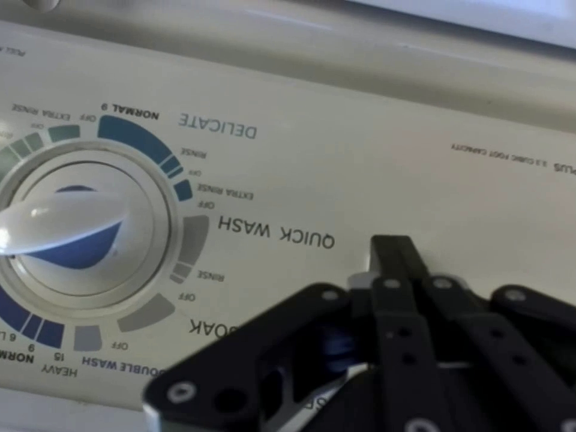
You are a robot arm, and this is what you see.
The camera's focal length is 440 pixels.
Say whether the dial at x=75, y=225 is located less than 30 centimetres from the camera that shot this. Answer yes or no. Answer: yes
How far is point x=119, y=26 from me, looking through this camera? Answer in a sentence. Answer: Its depth is about 21.3 centimetres.
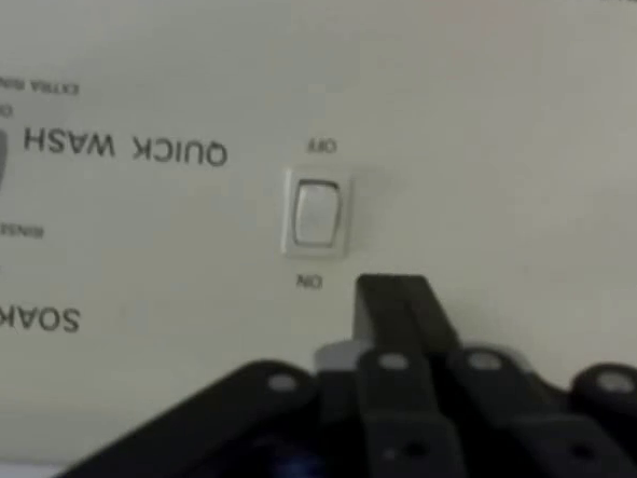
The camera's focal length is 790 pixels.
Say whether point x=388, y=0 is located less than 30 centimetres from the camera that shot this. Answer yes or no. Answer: yes
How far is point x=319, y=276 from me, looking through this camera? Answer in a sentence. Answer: Its depth is about 18.8 centimetres.
